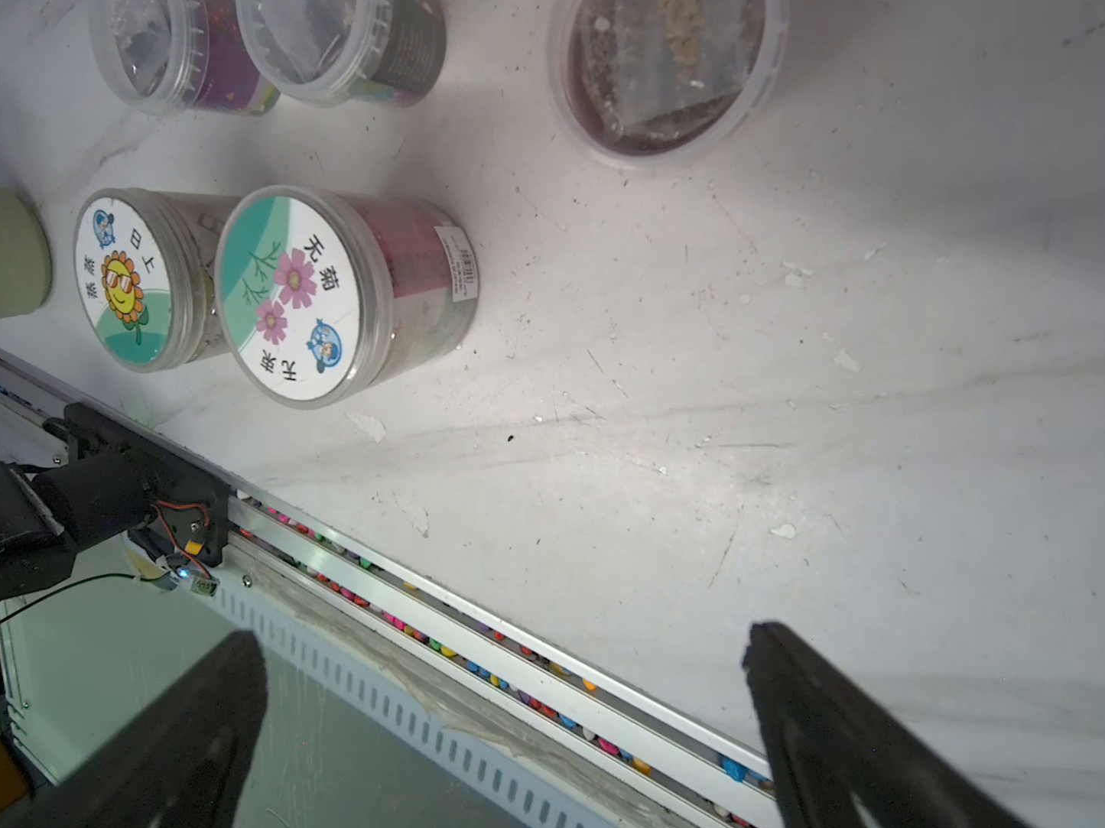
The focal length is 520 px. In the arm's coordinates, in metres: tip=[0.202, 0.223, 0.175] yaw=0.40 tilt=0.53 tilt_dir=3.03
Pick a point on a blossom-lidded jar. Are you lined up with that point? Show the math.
Blossom-lidded jar: pixel (293, 294)
Where the gripper would land: (664, 410)
Offset right in the image ≈ -0.129 m
Offset up in the image ≈ 0.050 m
Image right, in the arm's axes = (cos(yaw), sin(yaw)) = (cos(0.40), sin(0.40)) = (0.921, 0.389)
Image up, in the arm's axes = (-sin(yaw), cos(yaw)) = (-0.389, 0.921)
Move = offset right × image right + offset up × image up = -0.129 × (0.921, 0.389) + 0.050 × (-0.389, 0.921) = (-0.138, -0.004) m
Target = tip + move = (0.202, 0.223) + (-0.138, -0.004) = (0.064, 0.219) m
Length of the move = √((-0.138)² + (-0.004)²) = 0.138 m
Lined up (within 0.02 m)? 0.138 ≥ 0.02, so no
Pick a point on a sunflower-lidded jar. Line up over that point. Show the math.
Sunflower-lidded jar: pixel (126, 279)
Where the gripper would land: (664, 410)
Offset right in the image ≈ -0.239 m
Offset up in the image ≈ 0.051 m
Image right, in the arm's axes = (cos(yaw), sin(yaw)) = (cos(0.40), sin(0.40)) = (0.921, 0.389)
Image up, in the arm's axes = (-sin(yaw), cos(yaw)) = (-0.389, 0.921)
Move = offset right × image right + offset up × image up = -0.239 × (0.921, 0.389) + 0.051 × (-0.389, 0.921) = (-0.240, -0.046) m
Target = tip + move = (0.202, 0.223) + (-0.240, -0.046) = (-0.038, 0.177) m
Length of the move = √((-0.240)² + (-0.046)²) = 0.244 m
Lined up before the move (within 0.02 m)? 0.244 ≥ 0.02, so no
